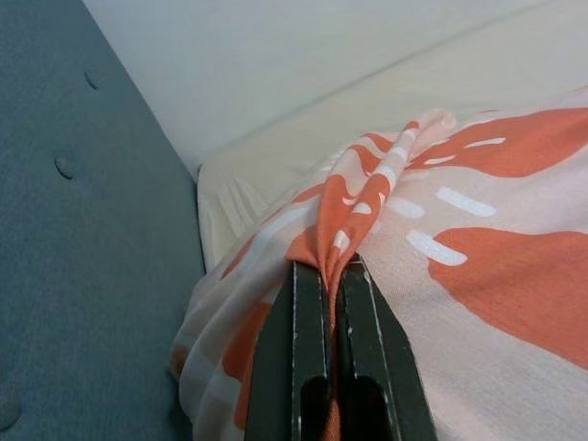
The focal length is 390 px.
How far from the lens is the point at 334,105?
0.895 metres

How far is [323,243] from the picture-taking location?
9.8 centimetres

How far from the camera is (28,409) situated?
0.216 m

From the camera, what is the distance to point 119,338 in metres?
0.327

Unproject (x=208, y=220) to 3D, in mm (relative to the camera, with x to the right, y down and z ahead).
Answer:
(-161, 1, 740)

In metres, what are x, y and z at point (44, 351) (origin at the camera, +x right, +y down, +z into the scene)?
(-0.154, 0.081, 0.243)

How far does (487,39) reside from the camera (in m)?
0.903

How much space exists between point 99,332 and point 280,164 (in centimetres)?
55.1

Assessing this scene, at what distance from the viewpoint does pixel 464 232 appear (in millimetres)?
128

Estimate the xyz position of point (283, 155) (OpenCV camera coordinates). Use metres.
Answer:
(-0.023, -0.135, 0.824)

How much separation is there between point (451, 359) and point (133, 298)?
34.5 centimetres

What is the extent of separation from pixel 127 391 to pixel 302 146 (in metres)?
0.611

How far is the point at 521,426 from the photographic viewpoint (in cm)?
8.8

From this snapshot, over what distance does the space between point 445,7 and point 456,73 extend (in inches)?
6.10

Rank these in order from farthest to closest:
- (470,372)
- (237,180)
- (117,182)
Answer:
(237,180) → (117,182) → (470,372)

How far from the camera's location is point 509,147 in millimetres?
164

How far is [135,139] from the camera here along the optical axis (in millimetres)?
591

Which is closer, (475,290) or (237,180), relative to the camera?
(475,290)

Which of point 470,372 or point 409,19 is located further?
point 409,19

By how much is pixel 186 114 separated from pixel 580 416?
0.835 m

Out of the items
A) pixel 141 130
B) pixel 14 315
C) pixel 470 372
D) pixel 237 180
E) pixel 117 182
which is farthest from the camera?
pixel 237 180

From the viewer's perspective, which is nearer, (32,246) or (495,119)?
(495,119)

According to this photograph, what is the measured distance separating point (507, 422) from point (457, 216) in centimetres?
6.6
